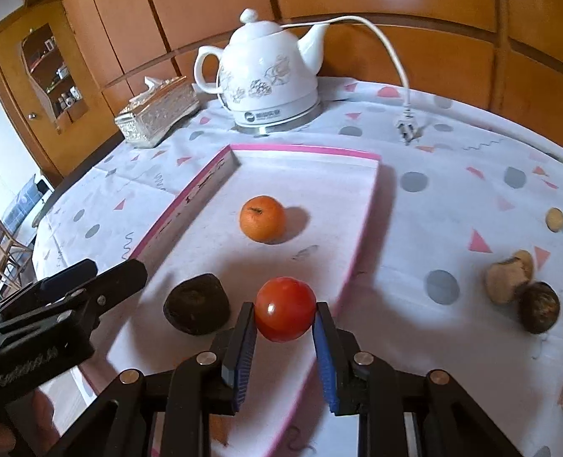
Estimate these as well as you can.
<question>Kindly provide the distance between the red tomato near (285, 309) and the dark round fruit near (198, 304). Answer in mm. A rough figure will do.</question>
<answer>89 mm</answer>
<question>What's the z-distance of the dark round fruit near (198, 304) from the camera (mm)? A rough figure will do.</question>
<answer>169 mm</answer>
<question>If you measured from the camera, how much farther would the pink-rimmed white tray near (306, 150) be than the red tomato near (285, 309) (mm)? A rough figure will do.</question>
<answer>165 mm</answer>
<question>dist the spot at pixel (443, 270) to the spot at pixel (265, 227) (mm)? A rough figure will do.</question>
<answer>150 mm</answer>
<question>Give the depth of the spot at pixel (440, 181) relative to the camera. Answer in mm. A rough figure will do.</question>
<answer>228 mm</answer>
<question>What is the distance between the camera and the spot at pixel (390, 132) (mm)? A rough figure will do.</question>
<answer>311 mm</answer>
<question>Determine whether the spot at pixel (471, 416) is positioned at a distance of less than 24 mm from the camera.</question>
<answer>nope</answer>
